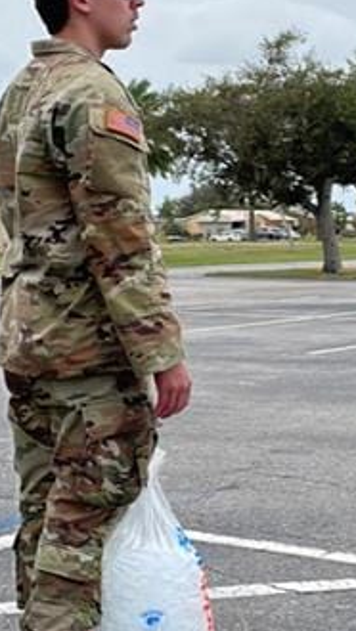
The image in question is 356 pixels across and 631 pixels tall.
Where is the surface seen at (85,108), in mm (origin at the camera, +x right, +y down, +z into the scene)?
(-229, -512, 3238)

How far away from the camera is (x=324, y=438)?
8317 mm

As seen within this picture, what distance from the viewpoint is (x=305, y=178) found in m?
37.0

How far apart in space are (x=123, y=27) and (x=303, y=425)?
567cm

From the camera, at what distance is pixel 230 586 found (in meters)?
4.85

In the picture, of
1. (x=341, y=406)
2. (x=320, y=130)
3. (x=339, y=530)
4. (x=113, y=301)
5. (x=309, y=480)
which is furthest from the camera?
(x=320, y=130)

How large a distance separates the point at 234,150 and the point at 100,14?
34.3 meters

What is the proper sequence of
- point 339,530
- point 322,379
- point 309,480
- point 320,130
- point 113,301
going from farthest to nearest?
point 320,130 > point 322,379 > point 309,480 > point 339,530 > point 113,301

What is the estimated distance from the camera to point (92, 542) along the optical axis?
11.1 feet

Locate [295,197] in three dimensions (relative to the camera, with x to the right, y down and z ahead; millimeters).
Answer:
(3391, -3386, 37782)

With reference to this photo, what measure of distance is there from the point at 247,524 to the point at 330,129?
1213 inches

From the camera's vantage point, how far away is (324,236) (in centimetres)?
3857

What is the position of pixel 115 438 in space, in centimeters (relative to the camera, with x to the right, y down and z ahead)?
(-16, 32, 339)

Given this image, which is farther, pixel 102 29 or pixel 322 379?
pixel 322 379

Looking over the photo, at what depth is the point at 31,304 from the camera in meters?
3.43

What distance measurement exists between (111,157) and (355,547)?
8.98 ft

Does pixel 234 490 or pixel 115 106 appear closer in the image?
pixel 115 106

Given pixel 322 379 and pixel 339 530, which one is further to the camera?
pixel 322 379

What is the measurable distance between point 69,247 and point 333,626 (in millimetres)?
1754

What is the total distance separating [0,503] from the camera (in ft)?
20.7

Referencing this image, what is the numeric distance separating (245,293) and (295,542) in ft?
73.3

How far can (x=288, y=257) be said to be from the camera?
170 feet

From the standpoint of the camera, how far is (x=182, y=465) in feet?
24.2
